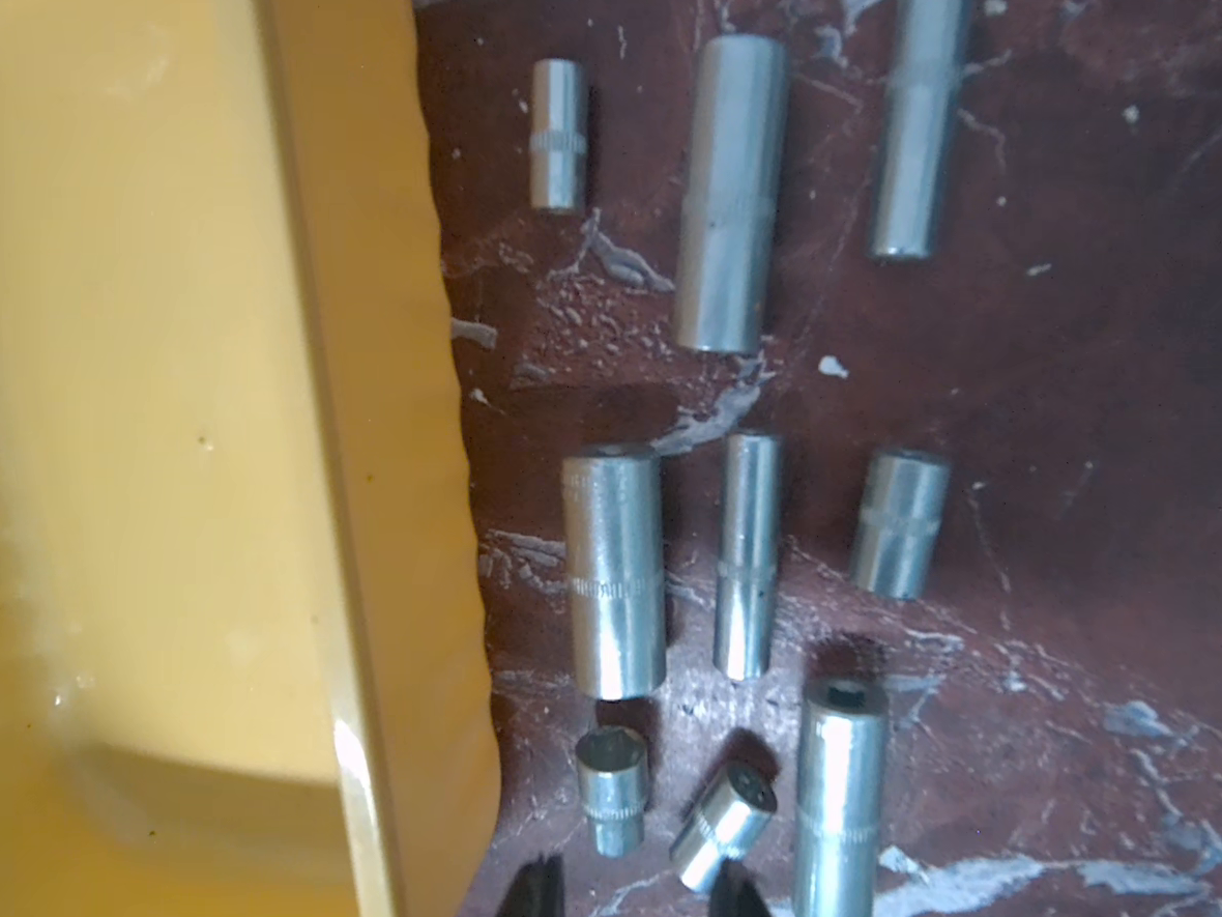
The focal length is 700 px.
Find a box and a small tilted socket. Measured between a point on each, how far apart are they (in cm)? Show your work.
Box: at (127, 407), depth ≈ 17.6 cm
Small tilted socket: at (720, 827), depth ≈ 15.0 cm
Difference in the image plane ≈ 17.0 cm
Depth difference = 17.6 - 15.0 = 2.6 cm
Distance = sqrt(difference in the image plane^2 + depth difference^2) = sqrt(17.0^2 + 2.6^2) = 17.2 cm
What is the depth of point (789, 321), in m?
0.137
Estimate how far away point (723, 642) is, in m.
0.144
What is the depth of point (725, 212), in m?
0.122
